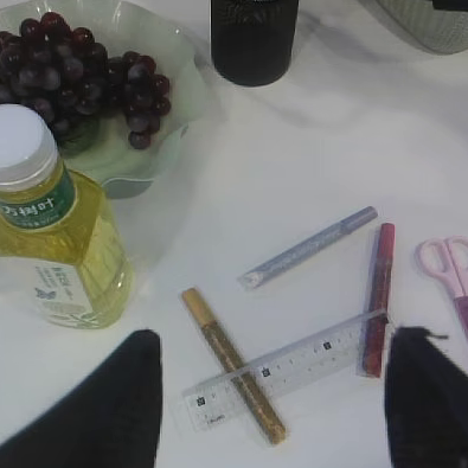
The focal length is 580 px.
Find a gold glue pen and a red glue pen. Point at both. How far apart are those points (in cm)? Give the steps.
Gold glue pen: at (235, 365), depth: about 43.0 cm
Red glue pen: at (377, 299), depth: about 46.0 cm
Gap in the image plane: about 11.9 cm
Depth gap = 46.0 - 43.0 = 3.0 cm
Total distance = sqrt(gap in the image plane^2 + depth gap^2) = sqrt(11.9^2 + 3.0^2) = 12.3 cm
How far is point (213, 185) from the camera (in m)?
0.510
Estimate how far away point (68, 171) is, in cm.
32.3
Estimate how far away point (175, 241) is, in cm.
48.1
